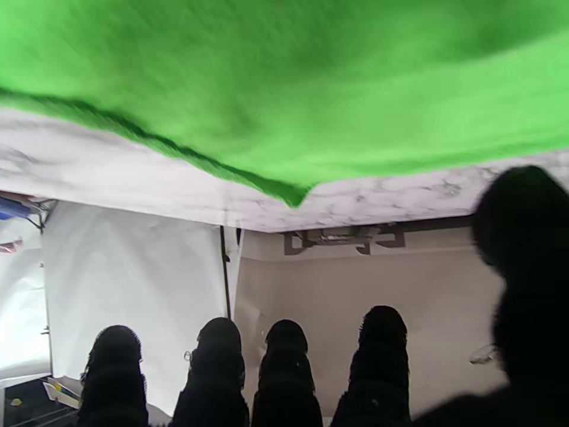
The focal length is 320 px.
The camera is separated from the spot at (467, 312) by 49.2 cm.
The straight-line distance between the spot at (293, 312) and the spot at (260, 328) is 6.7 cm.
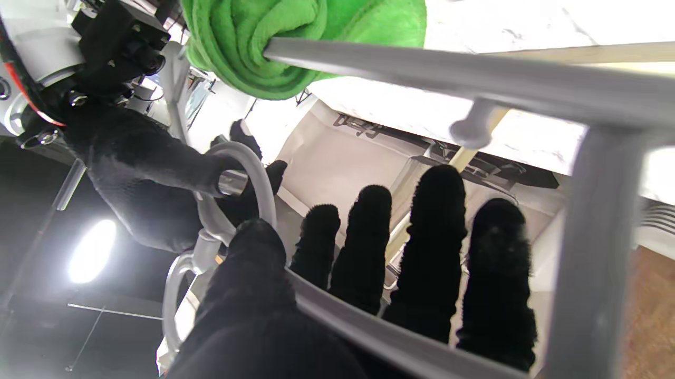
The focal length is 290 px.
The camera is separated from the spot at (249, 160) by 14.9 cm.
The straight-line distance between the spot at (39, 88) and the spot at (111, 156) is 6.6 cm.
